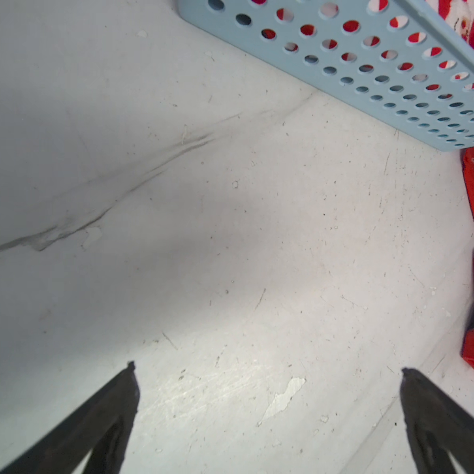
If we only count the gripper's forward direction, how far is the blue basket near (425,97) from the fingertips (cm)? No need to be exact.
13 centimetres
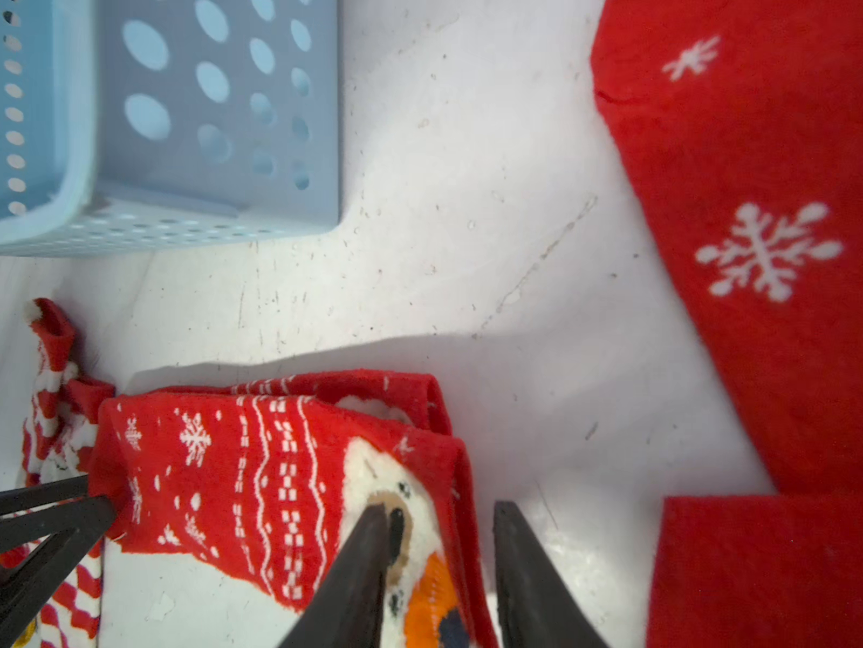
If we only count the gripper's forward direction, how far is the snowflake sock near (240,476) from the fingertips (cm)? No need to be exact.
4 centimetres
